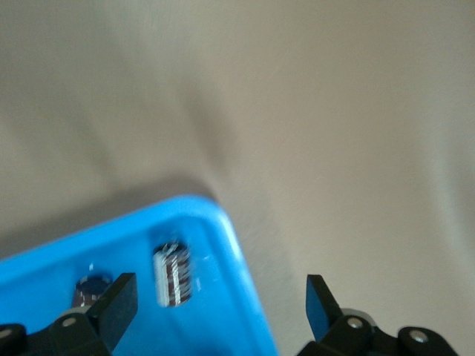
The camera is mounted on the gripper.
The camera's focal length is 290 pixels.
the electrolytic capacitor at (172,255) grip opening - 1 inch
length (the electrolytic capacitor at (172,255)) - 2 inches
